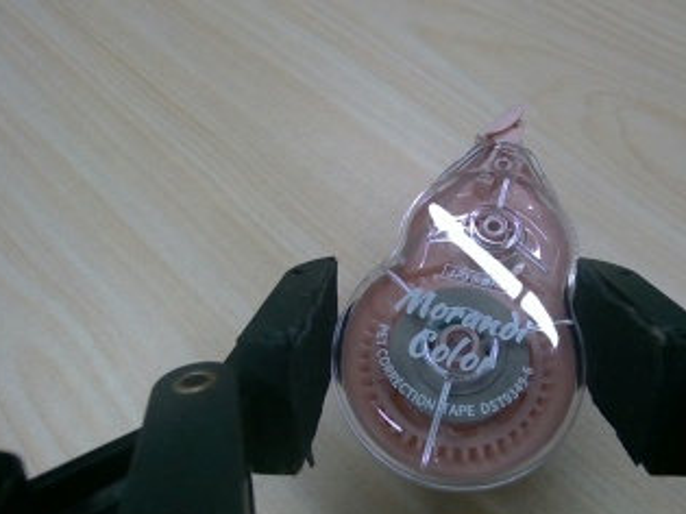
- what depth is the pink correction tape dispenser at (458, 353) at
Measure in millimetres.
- 79 millimetres.
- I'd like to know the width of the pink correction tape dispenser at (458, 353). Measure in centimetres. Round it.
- 4 centimetres
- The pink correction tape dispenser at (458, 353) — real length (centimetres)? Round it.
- Roughly 6 centimetres.
